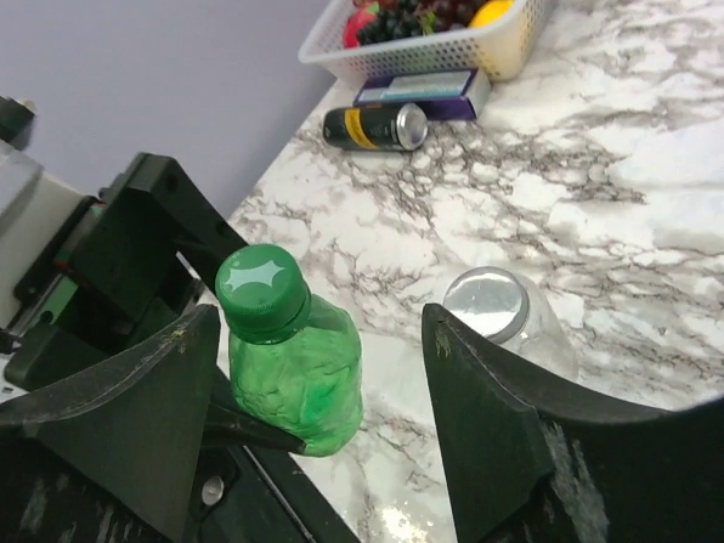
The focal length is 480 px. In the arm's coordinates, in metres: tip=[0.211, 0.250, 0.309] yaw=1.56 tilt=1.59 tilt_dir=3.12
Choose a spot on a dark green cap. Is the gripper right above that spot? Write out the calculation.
Dark green cap: at (264, 294)
Spot straight below the gripper: (553, 508)
Error right in the picture ≈ -0.015 m
Error up in the picture ≈ 0.010 m
Picture right, in the arm's axes = (cos(yaw), sin(yaw)) = (cos(1.56), sin(1.56)) = (0.011, 1.000)
Picture up, in the arm's axes = (-sin(yaw), cos(yaw)) = (-1.000, 0.011)
Move = error right * picture right + error up * picture up = -0.015 * (0.011, 1.000) + 0.010 * (-1.000, 0.011) = (-0.010, -0.015) m
New position = tip + move = (0.211, 0.250) + (-0.010, -0.015) = (0.201, 0.235) m
Length of the move = sqrt((-0.010)^2 + (-0.015)^2) = 0.018 m
Lined up (within 0.02 m)? 0.018 < 0.02, so yes
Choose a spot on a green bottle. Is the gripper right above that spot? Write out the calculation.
Green bottle: at (295, 349)
Spot straight below the gripper: (553, 508)
Error right in the picture ≈ -0.029 m
Error up in the picture ≈ 0.011 m
Picture right, in the arm's axes = (cos(yaw), sin(yaw)) = (cos(1.56), sin(1.56)) = (0.011, 1.000)
Picture up, in the arm's axes = (-sin(yaw), cos(yaw)) = (-1.000, 0.011)
Move = error right * picture right + error up * picture up = -0.029 * (0.011, 1.000) + 0.011 * (-1.000, 0.011) = (-0.011, -0.029) m
New position = tip + move = (0.211, 0.250) + (-0.011, -0.029) = (0.200, 0.221) m
Length of the move = sqrt((-0.011)^2 + (-0.029)^2) = 0.031 m
Lined up (within 0.02 m)? 0.031 >= 0.02, so no
